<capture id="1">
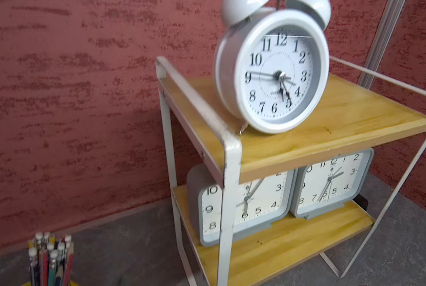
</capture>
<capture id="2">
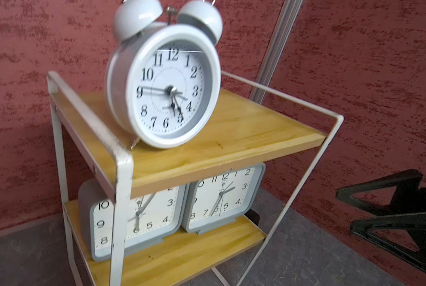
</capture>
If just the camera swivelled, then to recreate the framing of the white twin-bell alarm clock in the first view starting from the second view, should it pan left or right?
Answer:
Left
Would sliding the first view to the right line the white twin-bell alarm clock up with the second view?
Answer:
No
